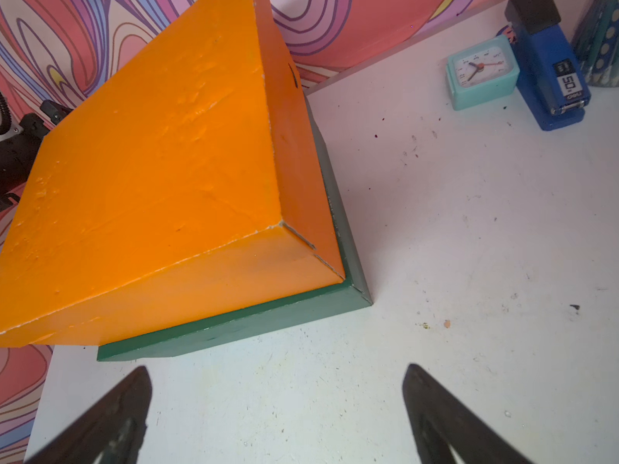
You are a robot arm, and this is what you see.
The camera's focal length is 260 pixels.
Q: Of the surface at (212, 386) and the surface at (89, 316), which lies nearer to the camera?
A: the surface at (89, 316)
Q: distance from camera to the surface at (405, 25)?
A: approximately 43.0 centimeters
Q: Need depth of the surface at (272, 413) from the camera.
A: approximately 31.8 centimeters
Q: hey which is further back, the surface at (116, 212) or the surface at (515, 40)
A: the surface at (515, 40)
Q: How far is it from the surface at (212, 386) over to the surface at (515, 40)?
A: approximately 57.4 centimeters
Q: The surface at (99, 332): more than 10 centimeters from the lens or not?
A: yes
